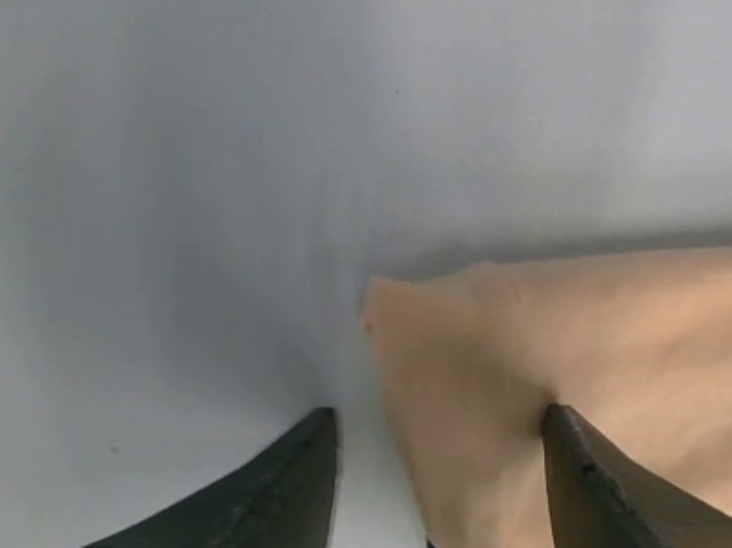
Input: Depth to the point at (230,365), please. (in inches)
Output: 6
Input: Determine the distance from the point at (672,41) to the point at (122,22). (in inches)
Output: 4
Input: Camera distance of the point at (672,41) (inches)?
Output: 6
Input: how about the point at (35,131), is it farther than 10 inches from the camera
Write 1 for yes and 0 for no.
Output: 0
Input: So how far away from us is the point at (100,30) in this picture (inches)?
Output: 5
